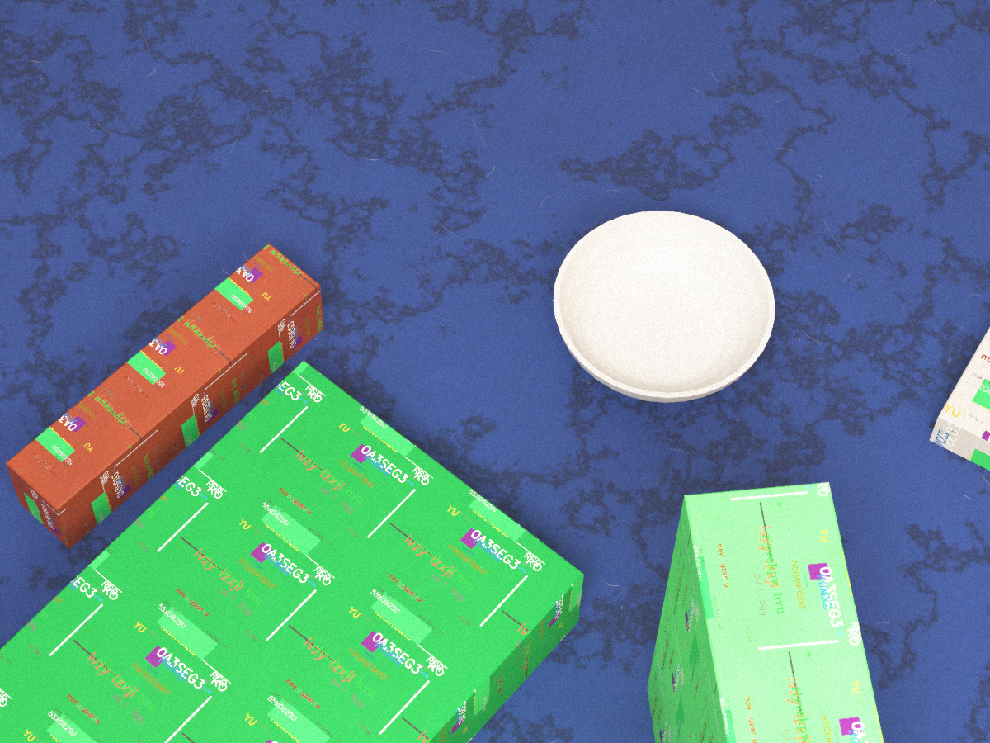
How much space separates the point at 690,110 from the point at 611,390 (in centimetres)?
19.4

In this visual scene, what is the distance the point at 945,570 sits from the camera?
114.1 centimetres

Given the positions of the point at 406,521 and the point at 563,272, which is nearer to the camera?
the point at 406,521

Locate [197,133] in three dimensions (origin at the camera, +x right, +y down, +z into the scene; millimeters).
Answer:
(-169, -135, 1274)

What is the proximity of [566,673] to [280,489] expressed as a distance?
168 mm

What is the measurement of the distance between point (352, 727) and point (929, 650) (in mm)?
296

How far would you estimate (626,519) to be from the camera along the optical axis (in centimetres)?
115.3

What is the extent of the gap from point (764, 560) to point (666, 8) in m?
0.51

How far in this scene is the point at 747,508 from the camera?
924mm

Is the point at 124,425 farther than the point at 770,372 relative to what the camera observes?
No

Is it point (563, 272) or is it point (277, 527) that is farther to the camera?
point (563, 272)

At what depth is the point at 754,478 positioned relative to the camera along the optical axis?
1.17 m

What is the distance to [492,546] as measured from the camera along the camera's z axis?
108.0 cm

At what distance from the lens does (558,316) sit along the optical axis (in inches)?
46.27

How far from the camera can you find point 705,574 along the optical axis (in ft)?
2.98

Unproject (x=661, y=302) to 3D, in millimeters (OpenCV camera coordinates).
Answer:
(90, -37, 1216)

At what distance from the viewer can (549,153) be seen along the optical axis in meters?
1.27

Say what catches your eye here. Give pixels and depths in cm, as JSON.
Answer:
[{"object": "bowl", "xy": [663, 305], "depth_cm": 121.5}]
